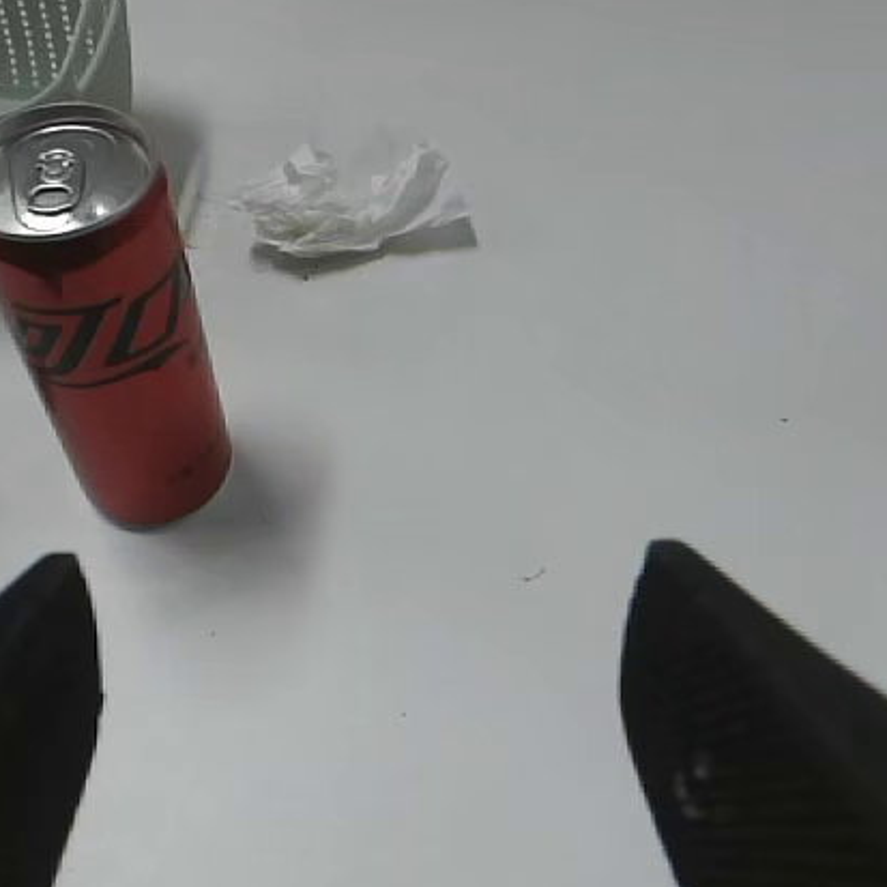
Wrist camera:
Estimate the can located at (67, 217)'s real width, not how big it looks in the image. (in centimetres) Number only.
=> 5.4
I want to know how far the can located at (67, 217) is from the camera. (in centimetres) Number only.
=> 27.8
